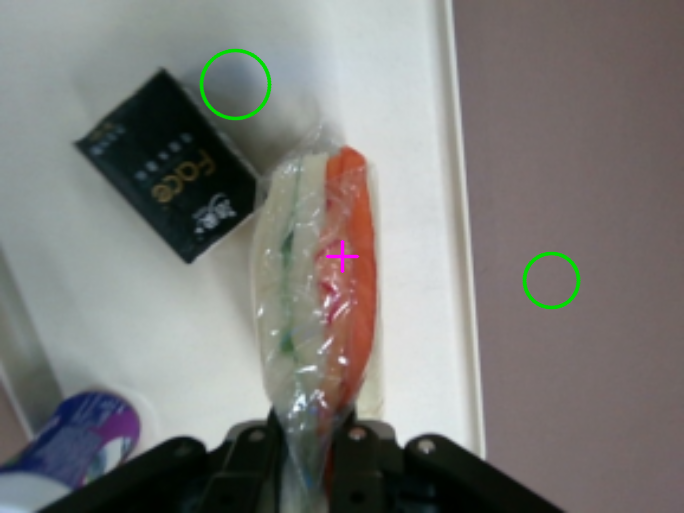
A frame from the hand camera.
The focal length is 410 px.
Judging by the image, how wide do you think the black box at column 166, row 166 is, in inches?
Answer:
The real-world width of the black box at column 166, row 166 is close to 2.8 inches.
